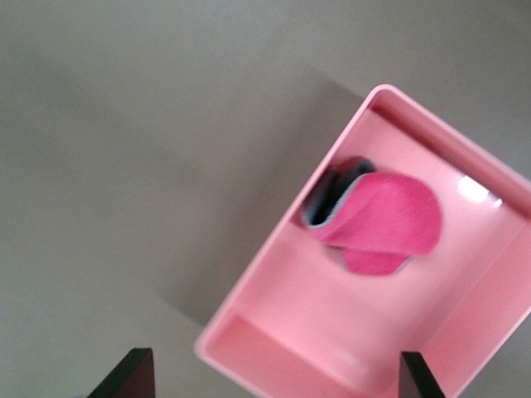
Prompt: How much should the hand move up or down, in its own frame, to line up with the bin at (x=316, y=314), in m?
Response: 0.108 m down.

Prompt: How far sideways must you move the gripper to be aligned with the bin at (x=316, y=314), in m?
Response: 0.024 m to the right.

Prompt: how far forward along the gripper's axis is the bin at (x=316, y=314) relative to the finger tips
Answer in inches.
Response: About 13.1 in.

